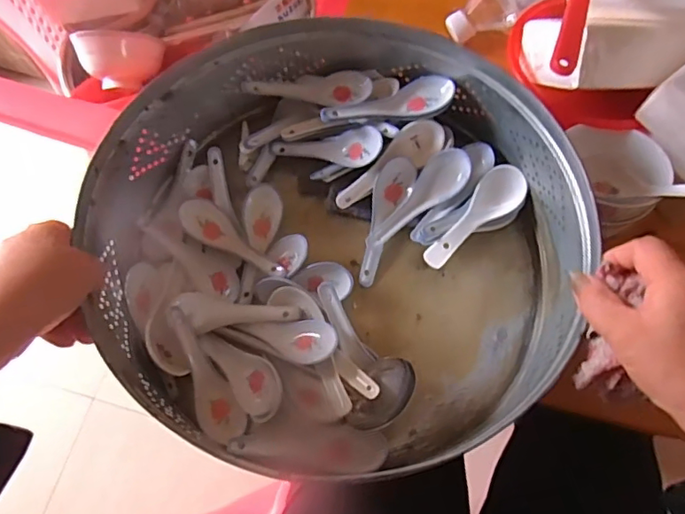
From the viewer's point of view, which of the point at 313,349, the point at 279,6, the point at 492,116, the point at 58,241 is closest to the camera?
the point at 58,241

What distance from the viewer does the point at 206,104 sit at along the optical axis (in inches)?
21.15

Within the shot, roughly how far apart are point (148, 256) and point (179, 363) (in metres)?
0.114

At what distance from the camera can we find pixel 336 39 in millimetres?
532

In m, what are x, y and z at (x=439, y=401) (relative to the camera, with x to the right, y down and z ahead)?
(0.084, 0.125, 0.468)

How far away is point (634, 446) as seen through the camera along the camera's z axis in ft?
1.614

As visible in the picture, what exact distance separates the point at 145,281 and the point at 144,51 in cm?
36.4

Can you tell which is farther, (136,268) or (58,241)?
(136,268)

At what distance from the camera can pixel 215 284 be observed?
507 millimetres

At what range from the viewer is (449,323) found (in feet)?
1.640

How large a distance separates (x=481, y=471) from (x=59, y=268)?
44.1cm

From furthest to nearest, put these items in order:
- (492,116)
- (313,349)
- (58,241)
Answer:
(492,116), (313,349), (58,241)

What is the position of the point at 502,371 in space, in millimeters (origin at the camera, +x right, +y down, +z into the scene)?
(141, 101, 479)

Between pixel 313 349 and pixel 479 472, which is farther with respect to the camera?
pixel 479 472

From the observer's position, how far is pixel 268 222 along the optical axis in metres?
0.537

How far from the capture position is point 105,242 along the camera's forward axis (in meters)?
0.468

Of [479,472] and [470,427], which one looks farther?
[479,472]

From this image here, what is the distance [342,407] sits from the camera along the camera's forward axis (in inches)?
17.13

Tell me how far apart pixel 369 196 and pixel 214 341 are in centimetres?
19.9

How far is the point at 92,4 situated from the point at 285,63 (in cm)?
33.0

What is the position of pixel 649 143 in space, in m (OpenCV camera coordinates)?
(0.276, -0.102, 0.487)

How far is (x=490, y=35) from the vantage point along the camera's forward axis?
1.941 ft

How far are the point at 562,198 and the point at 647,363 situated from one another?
0.573 feet
